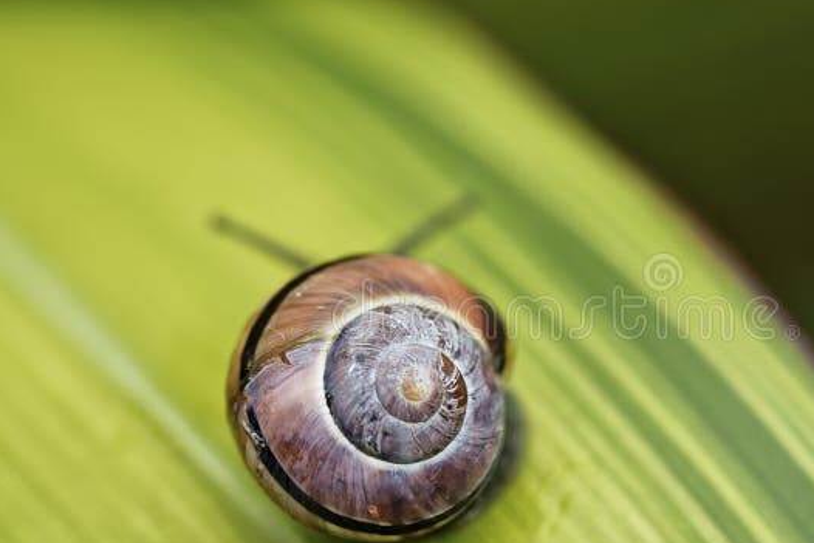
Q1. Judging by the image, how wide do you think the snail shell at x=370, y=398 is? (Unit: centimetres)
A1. 2.0 cm.

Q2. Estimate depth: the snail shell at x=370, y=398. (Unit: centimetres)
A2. 8.7 cm.

